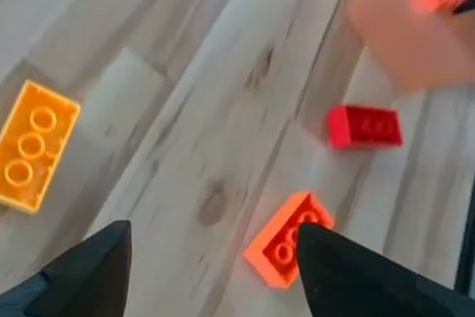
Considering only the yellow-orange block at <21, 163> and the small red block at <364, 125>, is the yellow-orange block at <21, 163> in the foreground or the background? The foreground.
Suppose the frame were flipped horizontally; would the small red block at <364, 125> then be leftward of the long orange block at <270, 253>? Yes.
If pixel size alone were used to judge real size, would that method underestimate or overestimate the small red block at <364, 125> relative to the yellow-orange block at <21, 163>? Underestimate.
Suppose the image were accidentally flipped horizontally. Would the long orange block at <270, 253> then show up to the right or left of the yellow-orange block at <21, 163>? Left.
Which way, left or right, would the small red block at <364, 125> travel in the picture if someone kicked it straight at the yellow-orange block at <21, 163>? Left.
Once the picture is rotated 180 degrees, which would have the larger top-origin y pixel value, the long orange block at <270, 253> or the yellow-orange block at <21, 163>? The yellow-orange block.
